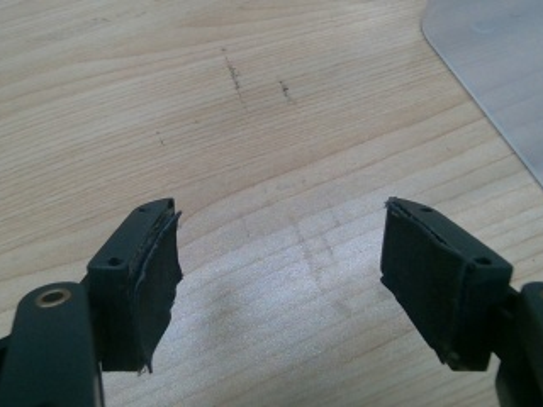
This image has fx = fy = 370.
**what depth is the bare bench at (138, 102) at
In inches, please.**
6.9 inches

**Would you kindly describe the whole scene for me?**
Two black gripper fingers are held apart over a pale wood-grain surface with some dark scuffs. There is nothing between the fingers. Part of a greyish, see-through item with a rounded corner shows at the upper right.

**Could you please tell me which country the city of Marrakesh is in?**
Morocco

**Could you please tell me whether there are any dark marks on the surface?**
Yes, there are a few small dark marks on it.

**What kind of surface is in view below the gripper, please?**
It is a light-coloured surface with a wood-grain look.

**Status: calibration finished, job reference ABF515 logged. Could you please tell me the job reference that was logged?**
The job reference logged is ABF515.

